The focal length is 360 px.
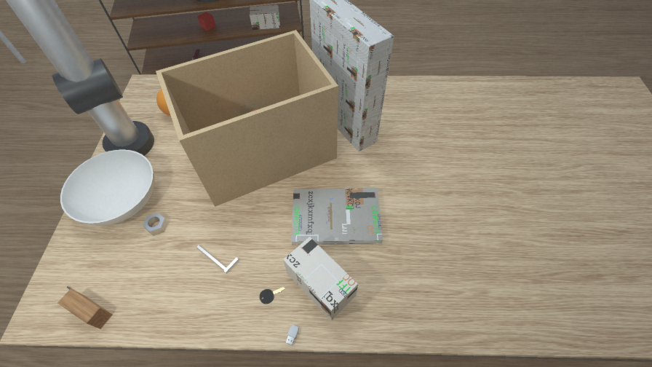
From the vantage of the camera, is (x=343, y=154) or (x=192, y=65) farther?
(x=343, y=154)

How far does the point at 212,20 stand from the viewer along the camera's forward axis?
64.97 inches

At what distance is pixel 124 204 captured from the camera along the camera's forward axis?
2.561ft

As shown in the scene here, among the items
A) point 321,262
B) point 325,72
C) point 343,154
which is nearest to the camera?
point 321,262

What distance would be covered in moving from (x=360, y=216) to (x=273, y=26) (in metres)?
1.26

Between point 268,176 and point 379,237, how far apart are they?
27.3 cm

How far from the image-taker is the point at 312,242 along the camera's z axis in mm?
653

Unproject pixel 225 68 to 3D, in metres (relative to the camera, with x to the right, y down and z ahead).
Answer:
(-0.212, -0.243, 0.753)

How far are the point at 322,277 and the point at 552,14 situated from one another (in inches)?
98.15

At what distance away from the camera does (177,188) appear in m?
0.81

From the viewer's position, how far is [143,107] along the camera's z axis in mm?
955

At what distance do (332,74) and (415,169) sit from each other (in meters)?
0.29

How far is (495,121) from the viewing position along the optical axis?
910 mm

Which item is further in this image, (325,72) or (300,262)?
(325,72)

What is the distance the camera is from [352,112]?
78.9cm

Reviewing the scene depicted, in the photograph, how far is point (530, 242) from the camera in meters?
0.72

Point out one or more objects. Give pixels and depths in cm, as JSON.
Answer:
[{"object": "hex key", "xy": [217, 261], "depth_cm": 70.0}, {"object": "bowl", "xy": [108, 188], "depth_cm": 80.3}, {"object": "box", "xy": [321, 277], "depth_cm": 61.6}, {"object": "block", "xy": [85, 309], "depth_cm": 61.4}]

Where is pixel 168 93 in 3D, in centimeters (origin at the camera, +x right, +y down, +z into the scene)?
(-29.3, -16.7, 66.1)
